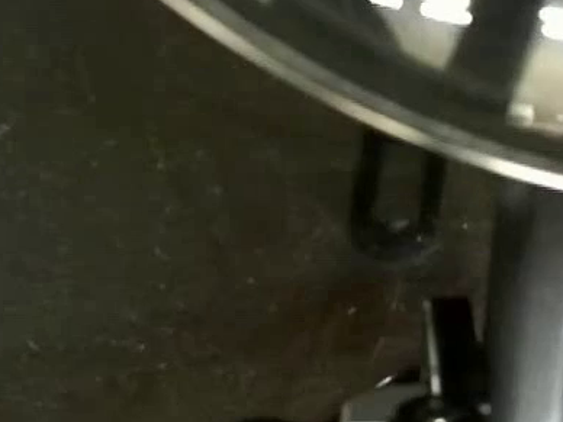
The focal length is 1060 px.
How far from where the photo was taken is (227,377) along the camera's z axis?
0.253 m

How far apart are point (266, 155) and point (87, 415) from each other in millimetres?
86

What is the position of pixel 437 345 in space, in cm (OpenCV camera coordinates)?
(2.3, 2.0, 15.3)

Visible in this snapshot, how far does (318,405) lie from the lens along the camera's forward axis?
0.856 ft

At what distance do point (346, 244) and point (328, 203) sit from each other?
12mm

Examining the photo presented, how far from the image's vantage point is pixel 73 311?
23.8 cm

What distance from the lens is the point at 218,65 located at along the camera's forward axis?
20.2 centimetres

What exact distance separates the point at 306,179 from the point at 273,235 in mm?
16

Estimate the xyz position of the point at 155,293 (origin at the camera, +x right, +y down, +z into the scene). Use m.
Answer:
(-0.027, 0.018, 0.236)

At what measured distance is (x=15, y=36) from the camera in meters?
0.198

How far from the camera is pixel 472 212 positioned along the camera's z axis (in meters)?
0.226

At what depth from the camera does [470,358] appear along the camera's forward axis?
14.3cm

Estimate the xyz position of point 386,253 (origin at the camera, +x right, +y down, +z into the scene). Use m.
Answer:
(0.023, 0.009, 0.231)

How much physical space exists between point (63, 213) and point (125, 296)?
2.5 cm

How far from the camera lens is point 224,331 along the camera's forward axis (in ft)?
0.801

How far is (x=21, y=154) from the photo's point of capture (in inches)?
8.38
